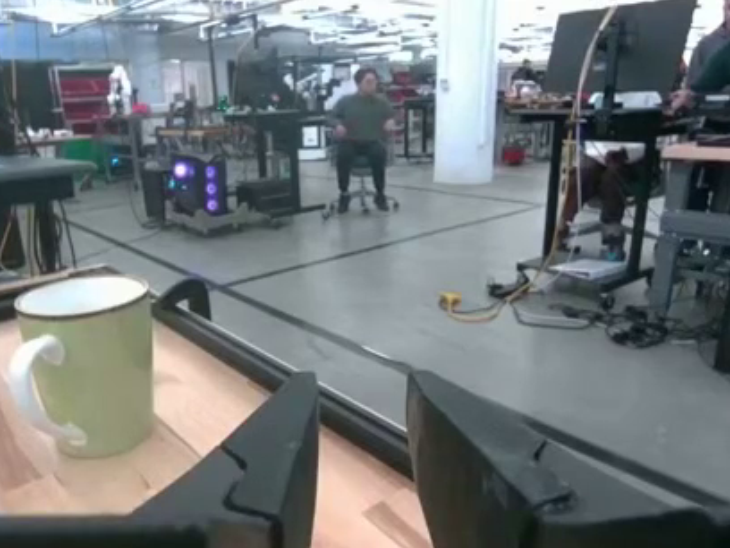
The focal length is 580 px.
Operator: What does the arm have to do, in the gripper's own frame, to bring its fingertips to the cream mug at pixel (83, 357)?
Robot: left 0.164 m, down 0.126 m, forward 0.261 m
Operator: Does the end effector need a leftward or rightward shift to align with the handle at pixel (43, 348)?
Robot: left
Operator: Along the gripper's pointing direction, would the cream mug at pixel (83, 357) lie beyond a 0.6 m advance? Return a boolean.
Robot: false
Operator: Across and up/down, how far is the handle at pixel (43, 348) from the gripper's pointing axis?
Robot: left 0.185 m, down 0.115 m
